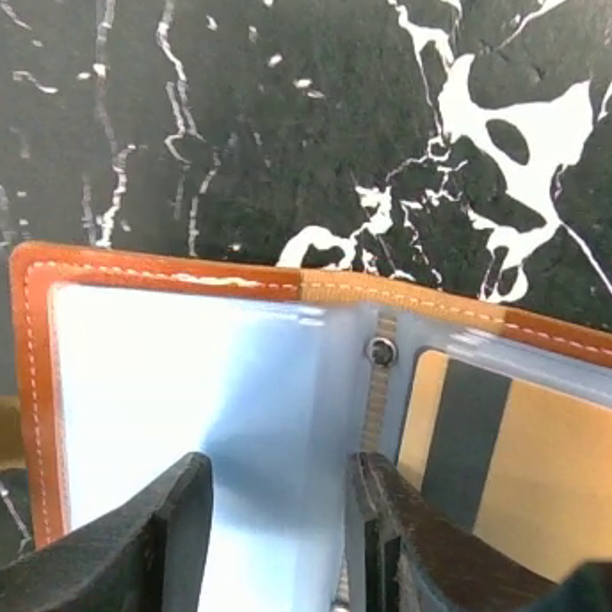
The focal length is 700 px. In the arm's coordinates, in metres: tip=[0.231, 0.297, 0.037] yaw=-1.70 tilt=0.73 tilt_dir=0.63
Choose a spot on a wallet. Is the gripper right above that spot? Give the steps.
Wallet: pixel (575, 443)
Spot straight below the gripper: (281, 462)
Offset right in the image ≈ 0.057 m
Offset up in the image ≈ 0.014 m
Image right, in the arm's axes = (cos(yaw), sin(yaw)) = (cos(-1.70), sin(-1.70)) = (-0.129, -0.992)
Image up, in the arm's axes = (-sin(yaw), cos(yaw)) = (0.992, -0.129)
Move = offset right * image right + offset up * image up = 0.057 * (-0.129, -0.992) + 0.014 * (0.992, -0.129) = (0.007, -0.058) m
New position = tip + move = (0.231, 0.297) + (0.007, -0.058) = (0.238, 0.239) m
Distance to move = sqrt(0.007^2 + (-0.058)^2) = 0.058 m
Lined up (within 0.02 m)? 0.058 >= 0.02, so no
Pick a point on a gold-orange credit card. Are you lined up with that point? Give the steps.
Gold-orange credit card: pixel (564, 479)
Spot straight below the gripper: (281, 462)
Offset right in the image ≈ 0.056 m
Offset up in the image ≈ 0.006 m, ignoring height (the point only appears below the landing spot because of the viewpoint)
Image right, in the arm's axes = (cos(yaw), sin(yaw)) = (cos(-1.70), sin(-1.70)) = (-0.129, -0.992)
Image up, in the arm's axes = (-sin(yaw), cos(yaw)) = (0.992, -0.129)
Move = offset right * image right + offset up * image up = 0.056 * (-0.129, -0.992) + 0.006 * (0.992, -0.129) = (-0.001, -0.056) m
New position = tip + move = (0.231, 0.297) + (-0.001, -0.056) = (0.230, 0.241) m
Distance to move = sqrt((-0.001)^2 + (-0.056)^2) = 0.056 m
Lined up (within 0.02 m)? 0.056 >= 0.02, so no
